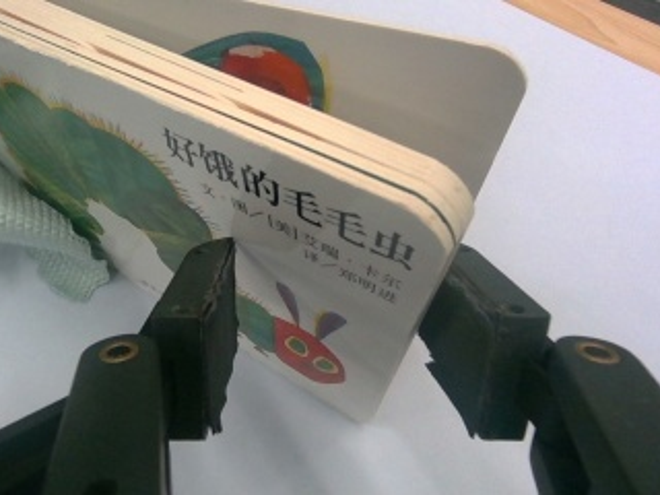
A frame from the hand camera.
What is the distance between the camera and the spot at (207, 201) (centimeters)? Roughly 8.9 centimeters.
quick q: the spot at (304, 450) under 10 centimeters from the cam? no
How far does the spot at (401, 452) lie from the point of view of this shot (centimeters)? Roughly 16.3 centimeters.
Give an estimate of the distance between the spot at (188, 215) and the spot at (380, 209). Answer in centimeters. I get 5.2 centimeters.
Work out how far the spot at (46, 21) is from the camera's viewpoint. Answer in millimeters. The spot at (46, 21) sits about 85 millimeters away.
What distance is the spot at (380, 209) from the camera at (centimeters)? It's roughly 6.6 centimeters from the lens.
